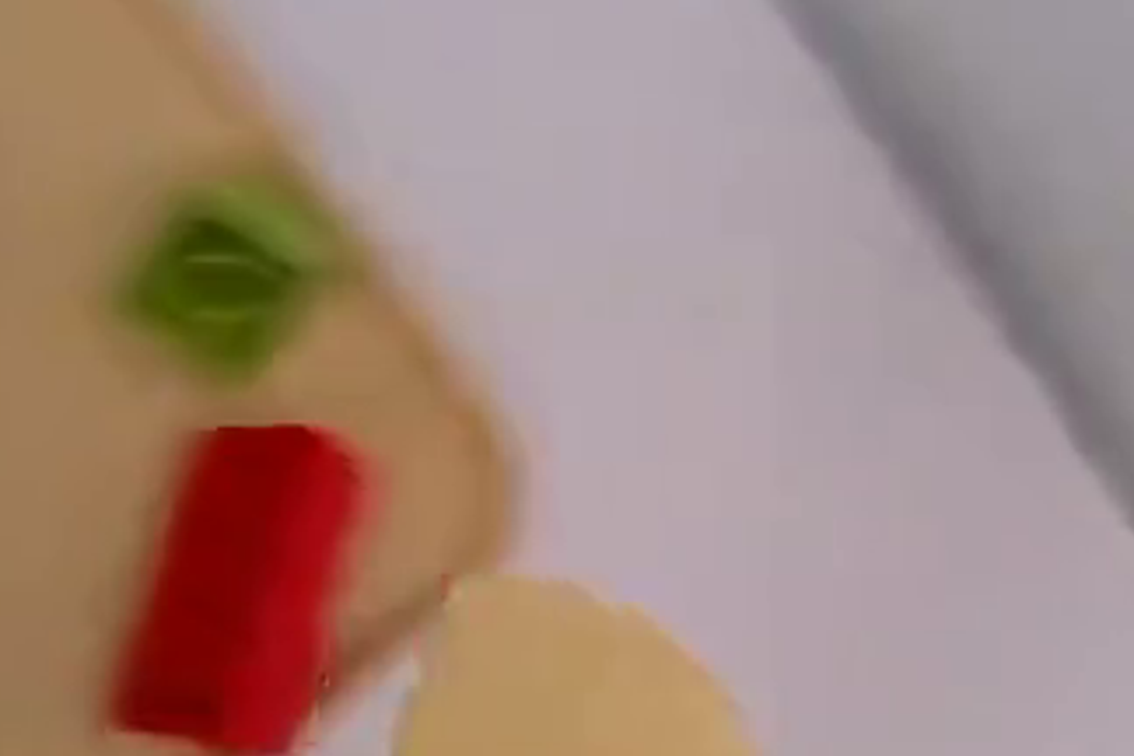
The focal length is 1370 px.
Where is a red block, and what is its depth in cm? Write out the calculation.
Position in the image: (225, 663)
Edge pixels: (205, 744), (284, 428)
Size in the image = sqrt((284 - 205)**2 + (744 - 428)**2) = 326 px
Actual size ~ 6.3 cm
Depth = focal length * actual size / size in the image = 1370 * 6.3 / 326 = 26.5 cm
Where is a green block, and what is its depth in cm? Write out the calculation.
Position in the image: (232, 274)
Edge pixels: (173, 217), (296, 321)
Size in the image = sqrt((296 - 173)**2 + (321 - 217)**2) = 161 px
Actual size ~ 3.1 cm
Depth = focal length * actual size / size in the image = 1370 * 3.1 / 161 = 26.4 cm
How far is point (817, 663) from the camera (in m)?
0.364
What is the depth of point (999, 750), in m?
0.390
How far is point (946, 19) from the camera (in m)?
0.402
